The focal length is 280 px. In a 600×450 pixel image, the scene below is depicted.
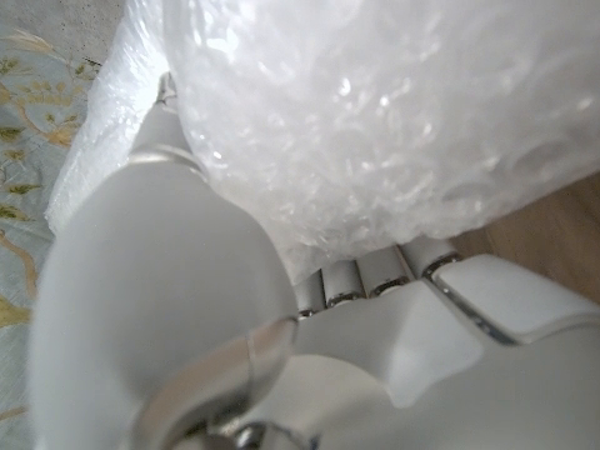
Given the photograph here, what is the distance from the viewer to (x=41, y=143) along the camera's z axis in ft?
1.621

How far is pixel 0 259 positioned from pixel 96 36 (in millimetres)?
635

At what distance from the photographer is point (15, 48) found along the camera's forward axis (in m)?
0.612

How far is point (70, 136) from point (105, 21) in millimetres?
372

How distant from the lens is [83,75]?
642mm

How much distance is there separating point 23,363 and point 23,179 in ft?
0.884

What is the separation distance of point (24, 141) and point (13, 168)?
64 millimetres

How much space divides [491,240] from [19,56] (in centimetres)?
88.4

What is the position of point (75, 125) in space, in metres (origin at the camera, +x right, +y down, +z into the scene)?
(-0.424, -0.172, 0.546)

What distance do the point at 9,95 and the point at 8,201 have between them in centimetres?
26.1

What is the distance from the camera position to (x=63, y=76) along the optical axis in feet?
2.011

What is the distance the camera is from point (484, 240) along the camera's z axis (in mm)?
180

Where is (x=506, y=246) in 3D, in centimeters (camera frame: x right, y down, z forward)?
(12.5, 1.2, 16.4)

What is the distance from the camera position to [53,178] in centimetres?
45.9

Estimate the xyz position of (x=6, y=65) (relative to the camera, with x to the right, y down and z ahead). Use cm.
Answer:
(-57.8, -28.9, 57.7)

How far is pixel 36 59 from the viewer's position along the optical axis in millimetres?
616

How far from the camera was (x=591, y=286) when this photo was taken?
120 mm

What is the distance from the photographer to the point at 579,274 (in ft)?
0.414
